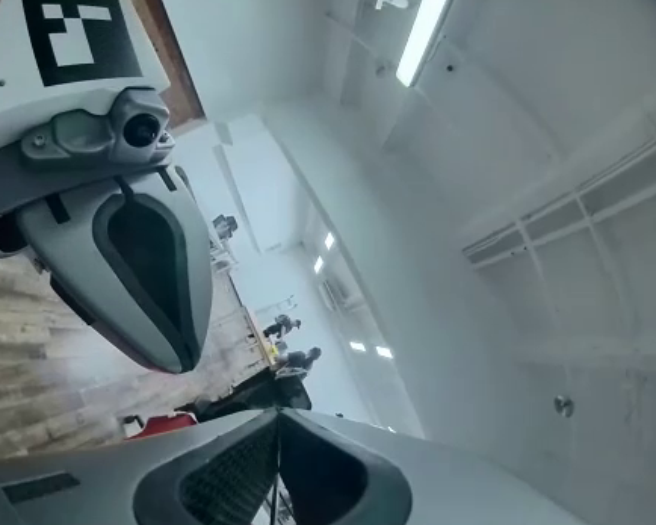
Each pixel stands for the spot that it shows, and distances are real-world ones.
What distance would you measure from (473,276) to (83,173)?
339.0 centimetres

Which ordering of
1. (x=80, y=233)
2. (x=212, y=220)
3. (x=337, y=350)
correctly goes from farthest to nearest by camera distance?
(x=337, y=350) > (x=212, y=220) > (x=80, y=233)

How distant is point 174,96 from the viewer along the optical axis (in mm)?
2492

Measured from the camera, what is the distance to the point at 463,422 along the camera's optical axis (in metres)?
2.421

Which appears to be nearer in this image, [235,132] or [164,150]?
[164,150]

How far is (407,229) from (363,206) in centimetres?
61.5

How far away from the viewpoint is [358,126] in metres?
3.292

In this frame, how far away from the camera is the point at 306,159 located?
313.6 cm

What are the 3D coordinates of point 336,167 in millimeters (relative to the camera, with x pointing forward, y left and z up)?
(3117, -137, 1297)

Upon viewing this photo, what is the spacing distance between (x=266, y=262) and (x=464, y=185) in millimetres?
6883

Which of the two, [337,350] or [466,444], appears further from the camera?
[337,350]

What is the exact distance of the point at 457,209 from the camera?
8.974 ft

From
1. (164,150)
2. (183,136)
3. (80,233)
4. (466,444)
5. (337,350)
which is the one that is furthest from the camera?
(337,350)

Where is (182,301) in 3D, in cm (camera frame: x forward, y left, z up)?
(10.8, 8.0, -2.0)

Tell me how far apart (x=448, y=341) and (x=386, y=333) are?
808mm

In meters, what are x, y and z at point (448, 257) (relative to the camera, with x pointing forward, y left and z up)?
(2.861, -1.522, 0.086)

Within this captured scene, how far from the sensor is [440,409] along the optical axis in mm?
2466

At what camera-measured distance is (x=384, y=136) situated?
3019 millimetres

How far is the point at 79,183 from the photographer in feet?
0.234

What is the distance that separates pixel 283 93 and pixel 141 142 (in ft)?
14.147

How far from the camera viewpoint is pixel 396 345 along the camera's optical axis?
102.74 inches

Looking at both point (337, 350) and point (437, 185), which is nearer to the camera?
point (437, 185)

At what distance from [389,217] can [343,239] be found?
666 millimetres
